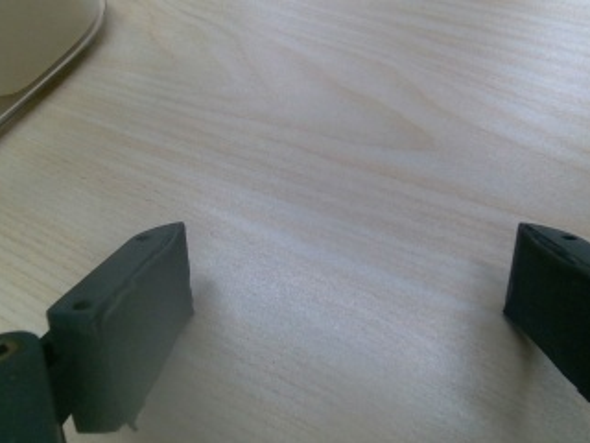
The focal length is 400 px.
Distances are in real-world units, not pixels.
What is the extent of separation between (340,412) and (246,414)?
26 mm

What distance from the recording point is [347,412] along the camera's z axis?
0.353 feet

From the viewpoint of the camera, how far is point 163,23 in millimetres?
193

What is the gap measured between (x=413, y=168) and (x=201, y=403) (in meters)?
0.10

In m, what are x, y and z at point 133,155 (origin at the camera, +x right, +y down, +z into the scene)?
(-0.062, -0.025, 0.157)

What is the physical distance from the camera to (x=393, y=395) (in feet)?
0.35

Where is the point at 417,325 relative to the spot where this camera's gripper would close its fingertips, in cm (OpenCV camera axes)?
(2.2, 2.4, 0.4)

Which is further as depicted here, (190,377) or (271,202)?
(271,202)

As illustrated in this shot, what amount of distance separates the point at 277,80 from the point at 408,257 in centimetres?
9.2

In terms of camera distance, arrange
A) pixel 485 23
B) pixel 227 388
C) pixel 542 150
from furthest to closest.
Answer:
pixel 485 23
pixel 542 150
pixel 227 388

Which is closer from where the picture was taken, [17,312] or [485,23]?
[17,312]

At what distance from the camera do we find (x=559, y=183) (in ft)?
0.43

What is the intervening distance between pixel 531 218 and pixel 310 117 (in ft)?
0.28

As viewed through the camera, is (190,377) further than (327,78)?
No

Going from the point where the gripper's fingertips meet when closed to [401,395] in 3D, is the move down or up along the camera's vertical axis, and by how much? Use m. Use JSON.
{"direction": "down", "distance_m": 0.041}

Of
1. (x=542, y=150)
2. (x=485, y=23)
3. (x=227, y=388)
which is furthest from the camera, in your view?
(x=485, y=23)

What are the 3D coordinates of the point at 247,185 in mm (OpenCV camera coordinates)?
(-17, -13, 145)

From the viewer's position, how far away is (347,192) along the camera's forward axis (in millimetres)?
139

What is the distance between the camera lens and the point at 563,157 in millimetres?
137

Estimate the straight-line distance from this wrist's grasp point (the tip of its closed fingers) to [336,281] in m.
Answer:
0.02

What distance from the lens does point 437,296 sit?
0.393 ft

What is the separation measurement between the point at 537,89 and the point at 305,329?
13.0 cm

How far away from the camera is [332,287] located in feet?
0.41

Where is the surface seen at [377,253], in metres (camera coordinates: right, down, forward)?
(0.026, 0.010, 0.128)

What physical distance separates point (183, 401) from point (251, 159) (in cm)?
8.3

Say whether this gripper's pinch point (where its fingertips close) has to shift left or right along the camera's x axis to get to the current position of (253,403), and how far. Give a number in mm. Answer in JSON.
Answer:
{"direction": "left", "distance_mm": 26}

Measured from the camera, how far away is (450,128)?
14.8 centimetres
